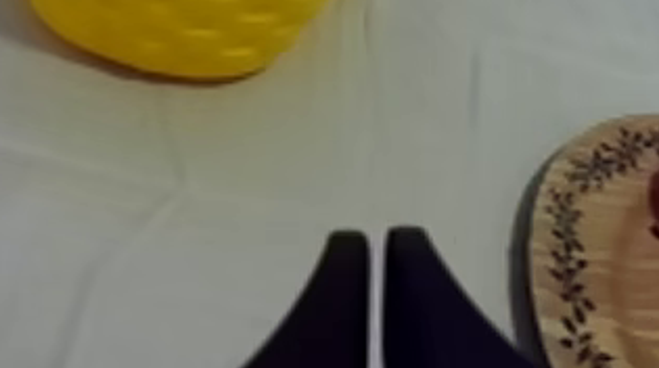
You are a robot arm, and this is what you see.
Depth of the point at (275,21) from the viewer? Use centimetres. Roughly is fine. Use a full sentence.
The z-distance from the camera to the point at (275,21) is 38 cm.
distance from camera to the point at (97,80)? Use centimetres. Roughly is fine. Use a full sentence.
In this image, the depth of the point at (97,80) is roughly 39 cm.
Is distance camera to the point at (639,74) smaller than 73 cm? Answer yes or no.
yes
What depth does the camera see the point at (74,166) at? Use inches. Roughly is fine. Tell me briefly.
The point at (74,166) sits 14 in from the camera.
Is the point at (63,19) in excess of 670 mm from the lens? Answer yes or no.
no
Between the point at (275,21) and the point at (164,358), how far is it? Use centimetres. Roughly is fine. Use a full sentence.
The segment joining the point at (164,358) and the point at (275,21) has a length of 17 cm.
